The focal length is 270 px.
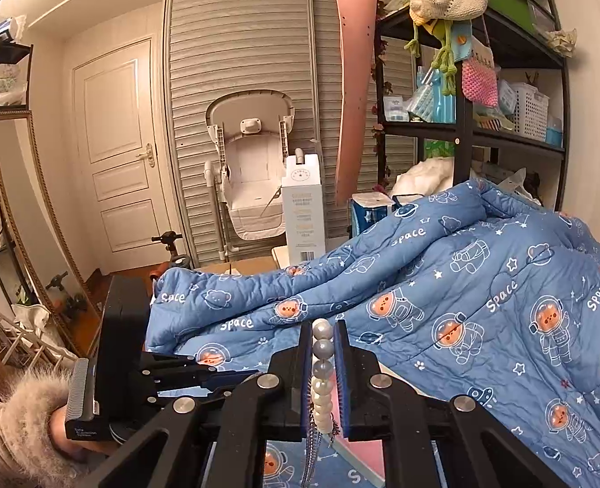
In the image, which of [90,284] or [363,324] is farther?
[90,284]

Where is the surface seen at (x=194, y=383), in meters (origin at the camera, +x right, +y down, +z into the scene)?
(-0.098, 0.125, 0.212)

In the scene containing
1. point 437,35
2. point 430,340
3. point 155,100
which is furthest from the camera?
point 155,100

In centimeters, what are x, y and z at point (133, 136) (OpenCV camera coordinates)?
(-136.9, -88.4, 181.5)

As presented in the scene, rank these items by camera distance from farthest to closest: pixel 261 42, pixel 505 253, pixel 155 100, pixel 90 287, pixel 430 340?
pixel 90 287
pixel 155 100
pixel 261 42
pixel 430 340
pixel 505 253

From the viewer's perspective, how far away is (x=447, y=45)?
1.524 feet

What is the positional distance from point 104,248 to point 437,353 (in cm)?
268.1

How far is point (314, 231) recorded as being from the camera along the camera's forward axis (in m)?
0.803

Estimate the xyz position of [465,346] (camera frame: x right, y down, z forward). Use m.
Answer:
(0.297, 0.183, 0.403)

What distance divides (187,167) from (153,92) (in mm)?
947

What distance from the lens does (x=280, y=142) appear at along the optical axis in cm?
146.1

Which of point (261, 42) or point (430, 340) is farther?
point (261, 42)

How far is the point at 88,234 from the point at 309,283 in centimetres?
246.8

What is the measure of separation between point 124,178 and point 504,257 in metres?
2.469

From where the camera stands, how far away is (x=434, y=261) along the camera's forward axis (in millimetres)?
504

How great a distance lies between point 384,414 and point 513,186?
3.657 feet

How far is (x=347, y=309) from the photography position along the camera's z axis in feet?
1.849

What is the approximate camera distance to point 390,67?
1516 mm

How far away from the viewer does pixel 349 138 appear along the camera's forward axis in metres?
0.908

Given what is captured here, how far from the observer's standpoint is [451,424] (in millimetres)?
56

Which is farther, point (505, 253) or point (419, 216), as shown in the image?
point (419, 216)

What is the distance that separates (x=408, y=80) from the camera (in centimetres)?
157.2

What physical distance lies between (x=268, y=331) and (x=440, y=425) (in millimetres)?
534
